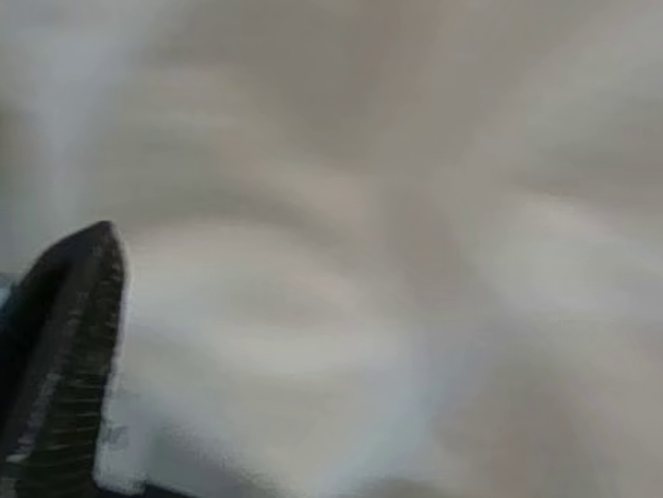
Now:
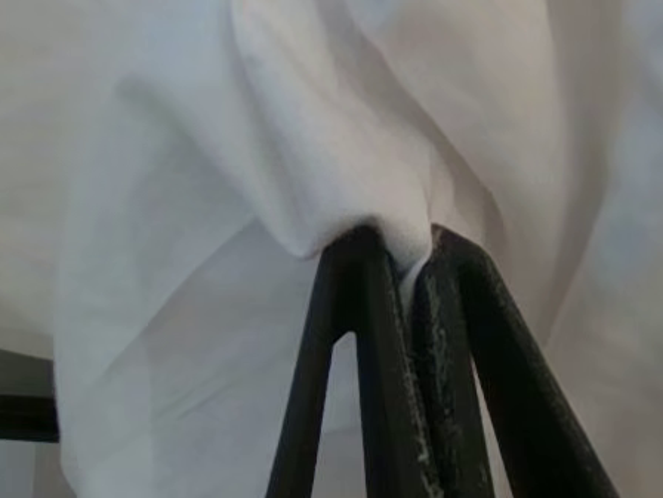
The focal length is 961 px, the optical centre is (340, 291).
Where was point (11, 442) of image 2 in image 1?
hidden
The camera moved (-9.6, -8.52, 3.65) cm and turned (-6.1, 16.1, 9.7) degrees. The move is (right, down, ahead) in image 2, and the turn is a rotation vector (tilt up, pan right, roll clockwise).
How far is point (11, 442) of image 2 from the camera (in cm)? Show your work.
Match in image 1: hidden, so can't triangulate
Estimated depth: about 50.4 cm
